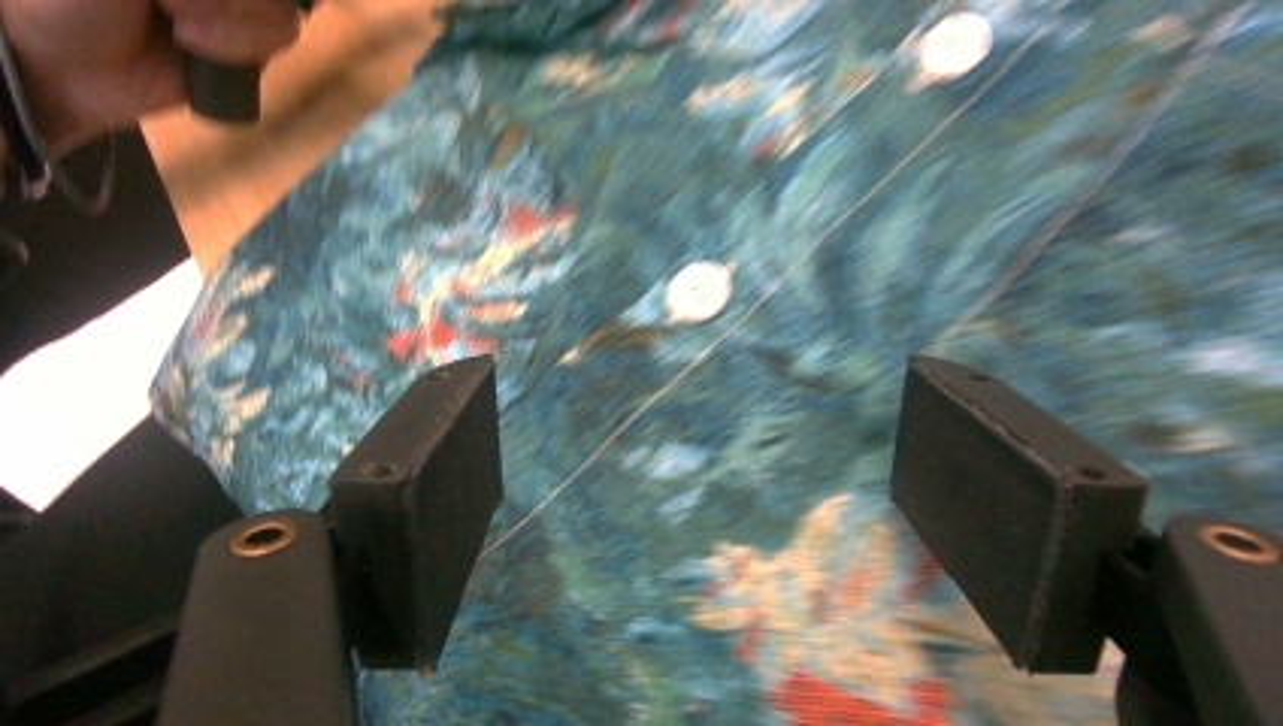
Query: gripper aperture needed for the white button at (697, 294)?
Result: Approx. 1.4 centimetres.
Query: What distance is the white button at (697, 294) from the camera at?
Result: Approx. 14.3 centimetres.
